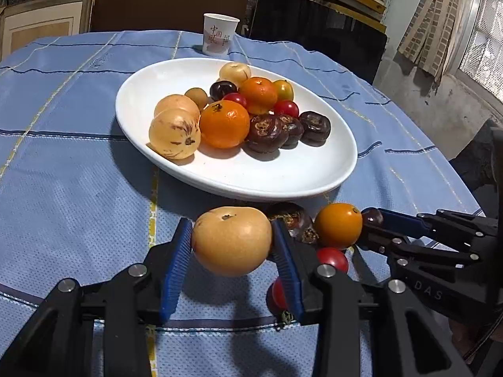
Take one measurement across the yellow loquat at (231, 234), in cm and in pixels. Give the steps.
True size ≈ 3.5 cm
Endpoints: (230, 277), (233, 206)
Size in pixels = √((233 - 230)² + (277 - 206)²) = 71 px
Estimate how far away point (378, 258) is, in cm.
17.3
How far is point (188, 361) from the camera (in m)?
0.099
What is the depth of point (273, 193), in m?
0.154
